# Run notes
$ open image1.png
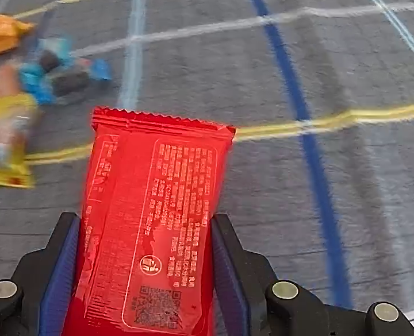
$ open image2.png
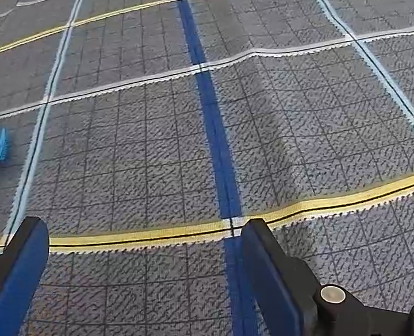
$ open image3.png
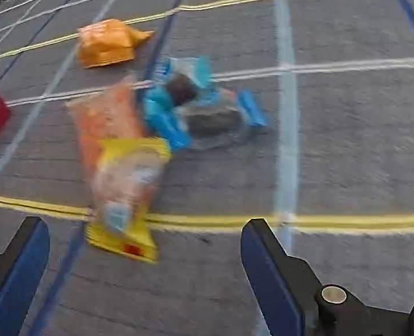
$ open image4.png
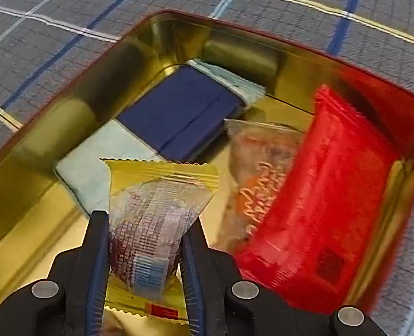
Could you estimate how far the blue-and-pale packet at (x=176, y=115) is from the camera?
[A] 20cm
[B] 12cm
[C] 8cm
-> [A]
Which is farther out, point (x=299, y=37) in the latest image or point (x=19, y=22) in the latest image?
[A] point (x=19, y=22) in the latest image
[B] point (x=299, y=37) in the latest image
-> [A]
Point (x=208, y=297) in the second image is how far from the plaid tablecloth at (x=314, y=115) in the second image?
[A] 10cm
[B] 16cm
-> [A]
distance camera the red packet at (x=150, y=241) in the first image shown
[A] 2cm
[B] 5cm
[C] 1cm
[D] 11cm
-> [D]
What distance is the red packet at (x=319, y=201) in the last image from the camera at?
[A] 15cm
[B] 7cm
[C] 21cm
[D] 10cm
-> [A]
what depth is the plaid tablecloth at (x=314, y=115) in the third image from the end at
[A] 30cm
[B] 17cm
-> [B]
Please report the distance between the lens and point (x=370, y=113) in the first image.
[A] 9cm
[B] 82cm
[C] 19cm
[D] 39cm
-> [C]
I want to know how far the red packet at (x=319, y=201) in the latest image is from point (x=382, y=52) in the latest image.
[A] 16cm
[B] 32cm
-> [A]
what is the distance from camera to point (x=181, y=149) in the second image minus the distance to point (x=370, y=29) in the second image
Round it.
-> -4cm
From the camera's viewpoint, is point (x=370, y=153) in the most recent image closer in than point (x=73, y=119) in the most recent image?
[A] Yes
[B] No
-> [A]
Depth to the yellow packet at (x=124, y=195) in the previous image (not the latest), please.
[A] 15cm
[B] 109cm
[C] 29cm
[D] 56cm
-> [A]
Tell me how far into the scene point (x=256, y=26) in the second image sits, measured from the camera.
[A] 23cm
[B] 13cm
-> [A]
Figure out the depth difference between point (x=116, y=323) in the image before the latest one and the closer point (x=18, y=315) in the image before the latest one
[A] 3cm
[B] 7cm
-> [B]
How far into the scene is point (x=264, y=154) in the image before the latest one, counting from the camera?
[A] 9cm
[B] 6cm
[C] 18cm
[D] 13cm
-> [C]
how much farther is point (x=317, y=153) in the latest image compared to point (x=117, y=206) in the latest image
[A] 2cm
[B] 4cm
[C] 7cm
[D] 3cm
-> [B]
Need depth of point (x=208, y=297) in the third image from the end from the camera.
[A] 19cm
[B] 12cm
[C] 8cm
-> [B]
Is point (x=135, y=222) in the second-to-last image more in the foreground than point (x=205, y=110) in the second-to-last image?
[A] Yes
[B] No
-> [A]
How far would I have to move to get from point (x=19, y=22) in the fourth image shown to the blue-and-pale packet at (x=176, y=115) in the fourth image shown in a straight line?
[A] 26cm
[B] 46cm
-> [A]
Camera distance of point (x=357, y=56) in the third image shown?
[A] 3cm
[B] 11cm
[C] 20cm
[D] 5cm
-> [C]
